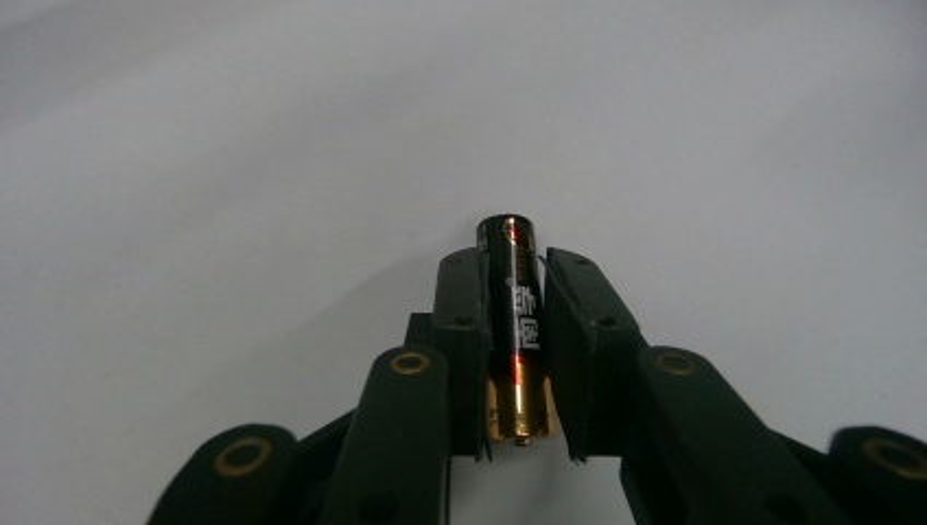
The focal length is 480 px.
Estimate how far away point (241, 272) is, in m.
0.113
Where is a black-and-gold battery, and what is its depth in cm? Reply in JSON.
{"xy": [519, 401], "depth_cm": 8.6}
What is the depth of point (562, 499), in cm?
10.1
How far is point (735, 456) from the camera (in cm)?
5.3
